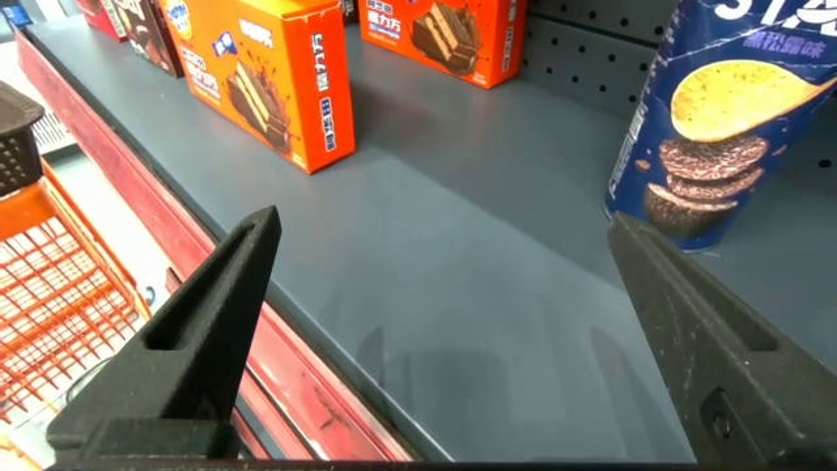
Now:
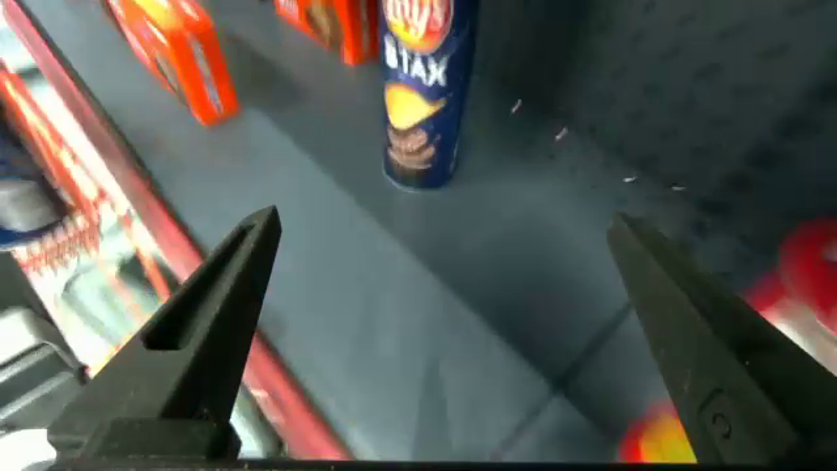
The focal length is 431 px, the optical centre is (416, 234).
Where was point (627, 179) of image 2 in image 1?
out of view
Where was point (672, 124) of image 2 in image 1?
out of view
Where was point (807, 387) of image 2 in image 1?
on the gripper
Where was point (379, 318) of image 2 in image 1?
hidden
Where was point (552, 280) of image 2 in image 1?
out of view
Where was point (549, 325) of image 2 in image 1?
out of view
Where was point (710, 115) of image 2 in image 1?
out of view
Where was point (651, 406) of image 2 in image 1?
out of view
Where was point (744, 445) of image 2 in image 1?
on the gripper
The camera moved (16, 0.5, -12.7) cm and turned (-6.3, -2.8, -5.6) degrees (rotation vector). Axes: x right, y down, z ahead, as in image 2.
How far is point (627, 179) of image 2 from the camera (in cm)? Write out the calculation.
Match in image 1: out of view, so can't triangulate
Depth ≈ 36.0 cm
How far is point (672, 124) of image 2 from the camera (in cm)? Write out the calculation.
Match in image 1: out of view, so can't triangulate
Depth ≈ 31.2 cm
